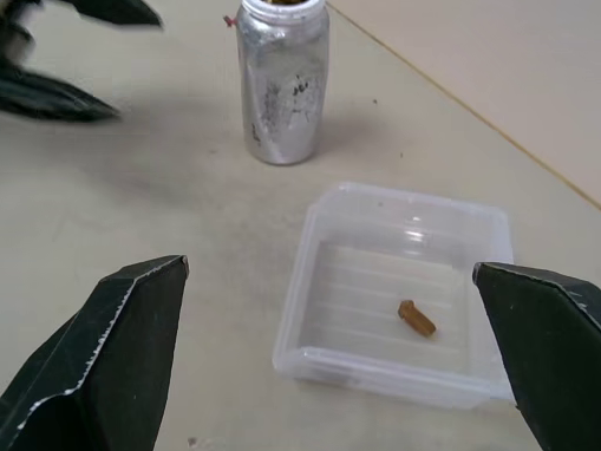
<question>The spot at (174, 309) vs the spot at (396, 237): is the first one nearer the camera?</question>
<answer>Yes</answer>
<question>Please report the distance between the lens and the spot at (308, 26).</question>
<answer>~0.251 metres</answer>
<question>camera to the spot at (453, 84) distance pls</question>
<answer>~0.371 metres</answer>
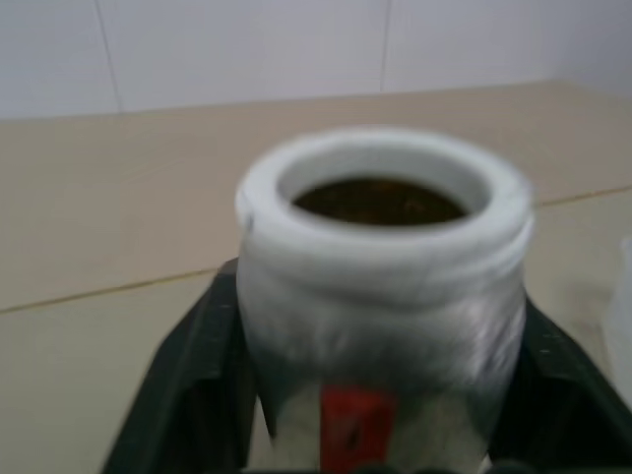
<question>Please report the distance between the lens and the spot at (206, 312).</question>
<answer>~0.068 metres</answer>
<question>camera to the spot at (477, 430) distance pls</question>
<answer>~0.064 metres</answer>
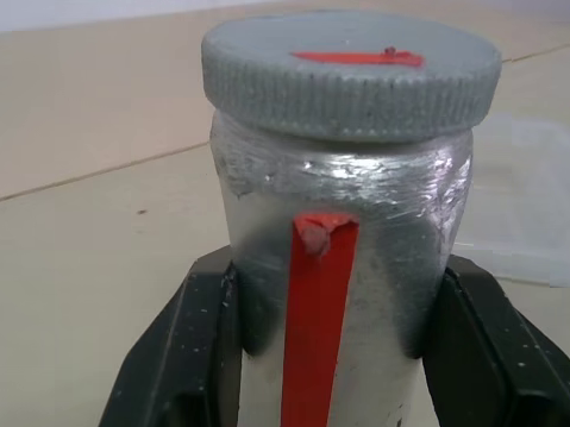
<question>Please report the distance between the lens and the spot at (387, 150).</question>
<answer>~0.065 metres</answer>
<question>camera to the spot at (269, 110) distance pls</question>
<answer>~0.063 metres</answer>
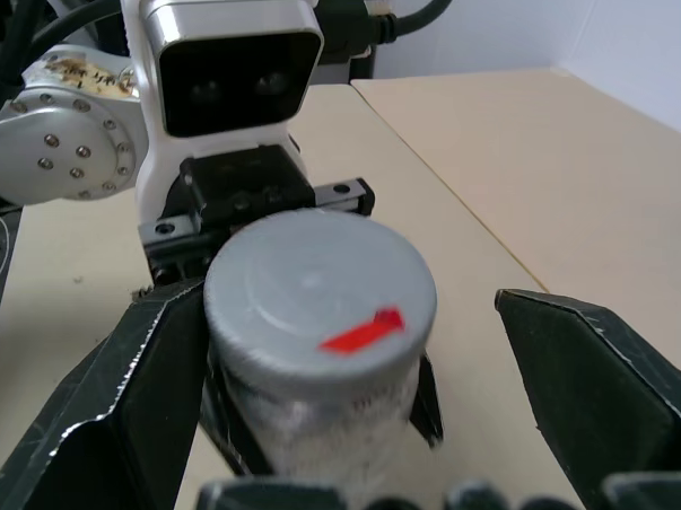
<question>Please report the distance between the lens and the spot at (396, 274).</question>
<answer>~0.096 metres</answer>
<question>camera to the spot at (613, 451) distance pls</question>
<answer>~0.067 metres</answer>
